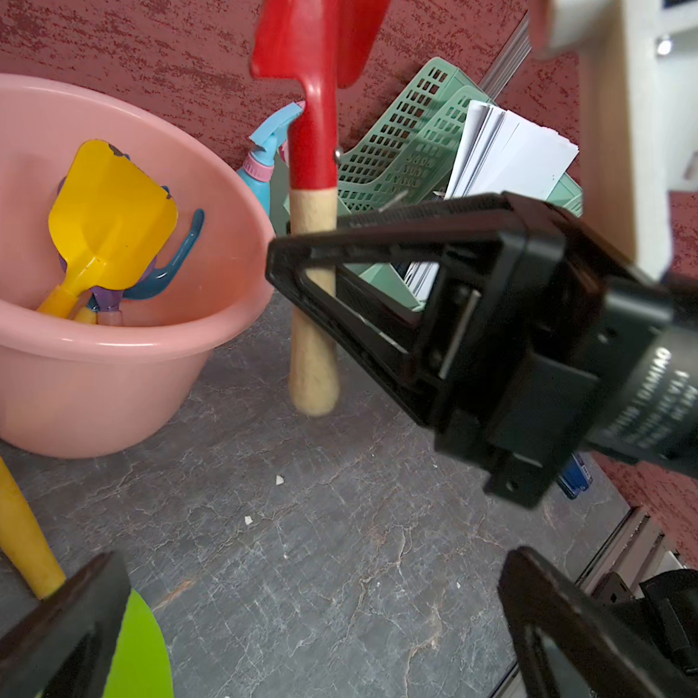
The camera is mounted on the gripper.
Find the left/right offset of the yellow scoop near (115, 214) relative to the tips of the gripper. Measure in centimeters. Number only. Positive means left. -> +14.0
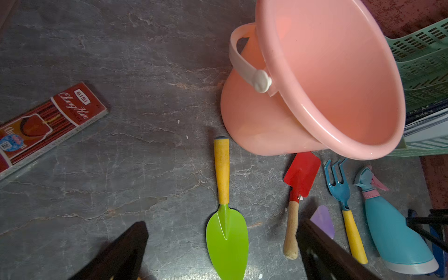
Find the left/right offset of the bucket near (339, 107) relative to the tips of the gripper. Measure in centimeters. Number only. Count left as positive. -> -17.3
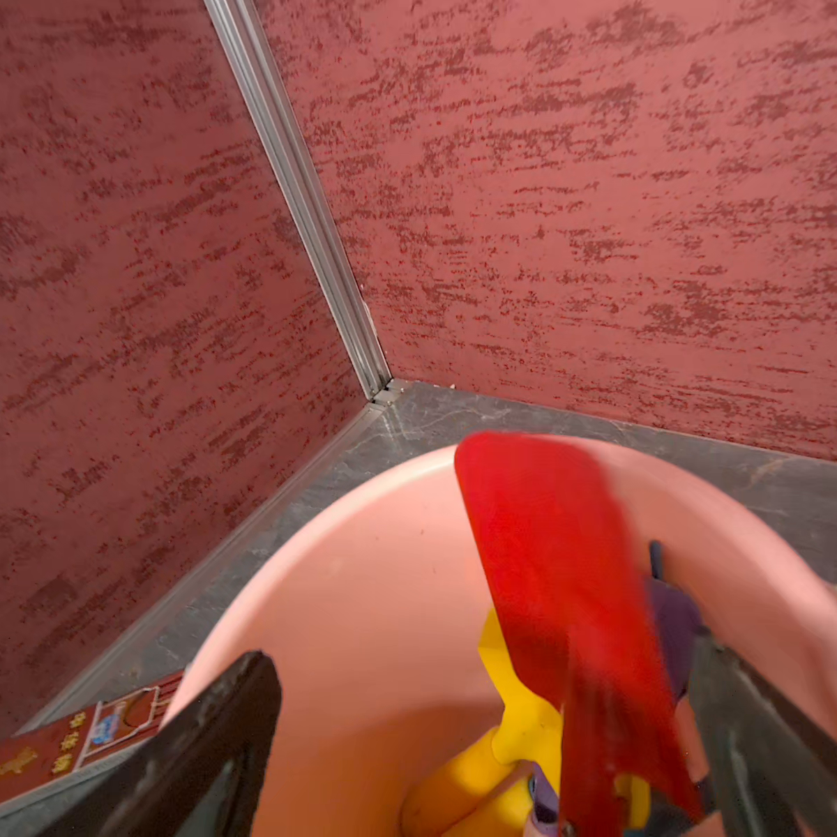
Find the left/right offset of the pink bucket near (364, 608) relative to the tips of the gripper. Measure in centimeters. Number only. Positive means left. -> +5.6
